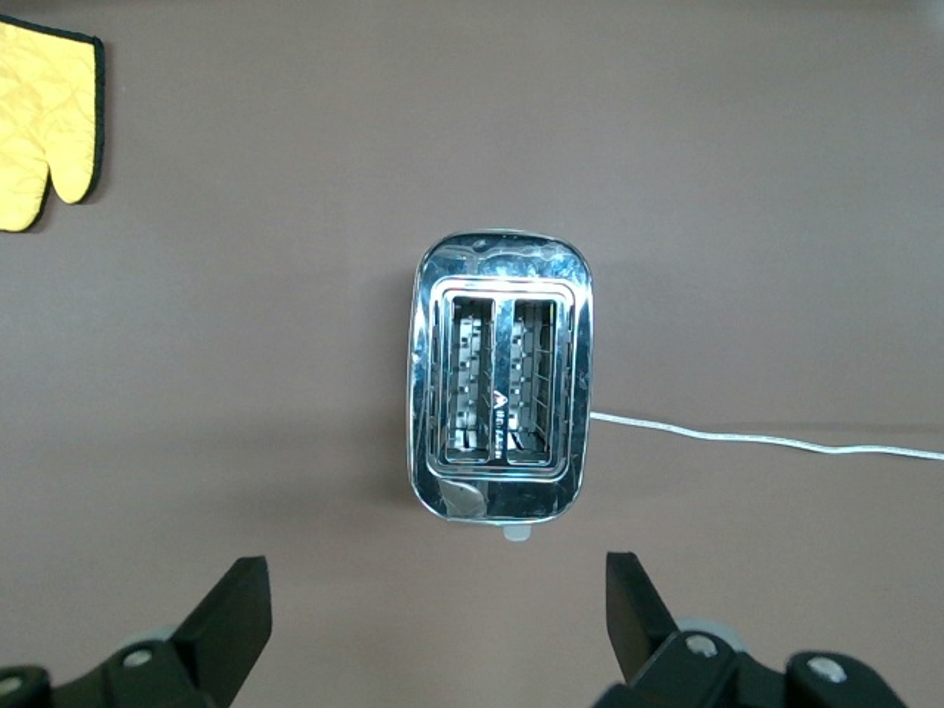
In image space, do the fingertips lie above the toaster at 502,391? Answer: no
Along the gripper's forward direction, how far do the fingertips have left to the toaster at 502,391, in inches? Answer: 12.6
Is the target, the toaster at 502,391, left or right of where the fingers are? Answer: right
